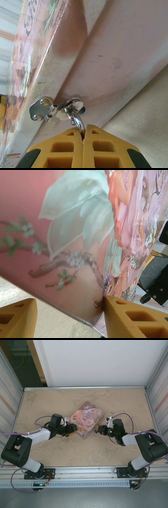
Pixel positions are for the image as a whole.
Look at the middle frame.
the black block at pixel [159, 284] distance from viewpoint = 21.0 cm
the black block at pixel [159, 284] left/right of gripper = Right
